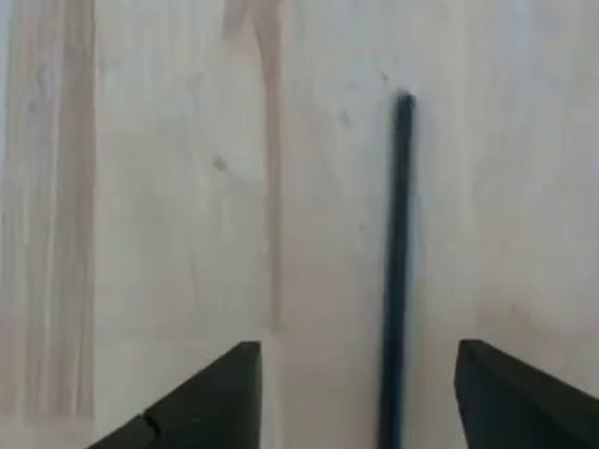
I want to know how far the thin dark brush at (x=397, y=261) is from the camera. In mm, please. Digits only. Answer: 139
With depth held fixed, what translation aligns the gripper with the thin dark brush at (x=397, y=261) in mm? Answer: right by 12 and up by 8
